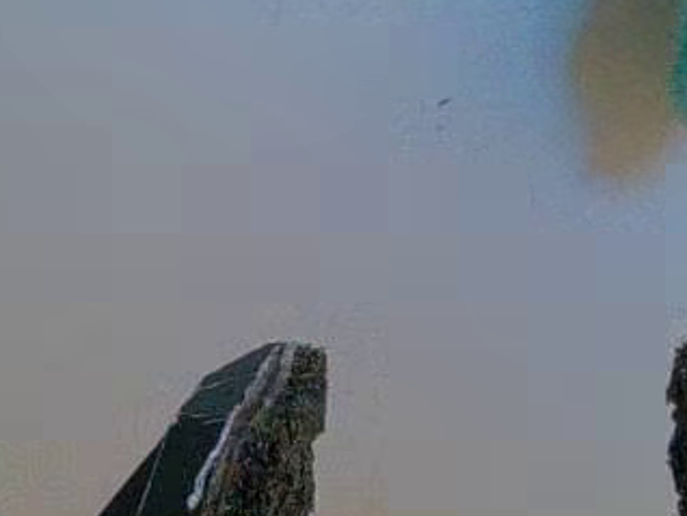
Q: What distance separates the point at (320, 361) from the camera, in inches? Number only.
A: 4.6
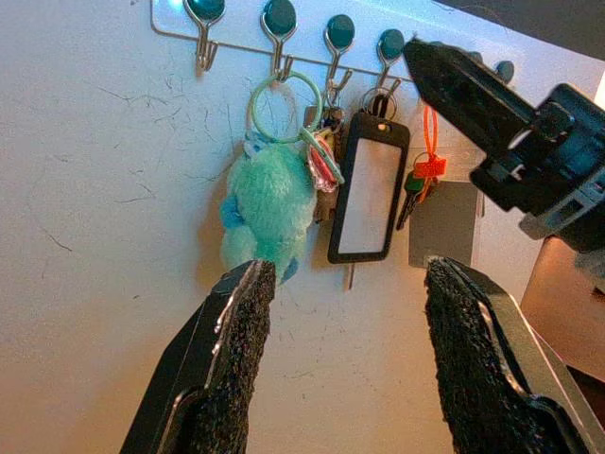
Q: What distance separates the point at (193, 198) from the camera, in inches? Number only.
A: 6.9
